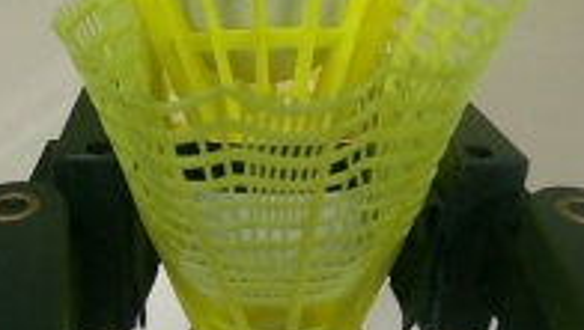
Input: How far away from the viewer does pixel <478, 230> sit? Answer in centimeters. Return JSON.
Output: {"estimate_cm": 8.6}
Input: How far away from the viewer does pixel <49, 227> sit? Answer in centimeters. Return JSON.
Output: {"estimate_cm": 7.2}
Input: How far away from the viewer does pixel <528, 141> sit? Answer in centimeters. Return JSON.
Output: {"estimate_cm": 21.3}
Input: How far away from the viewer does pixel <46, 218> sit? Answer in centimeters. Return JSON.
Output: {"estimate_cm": 7.3}
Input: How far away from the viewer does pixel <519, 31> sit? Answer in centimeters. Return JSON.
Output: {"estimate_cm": 22.3}
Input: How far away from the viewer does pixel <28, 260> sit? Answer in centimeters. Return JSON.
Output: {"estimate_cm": 6.6}
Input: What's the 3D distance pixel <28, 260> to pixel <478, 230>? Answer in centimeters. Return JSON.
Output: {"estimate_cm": 5.5}
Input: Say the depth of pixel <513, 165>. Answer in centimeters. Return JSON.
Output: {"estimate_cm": 8.4}
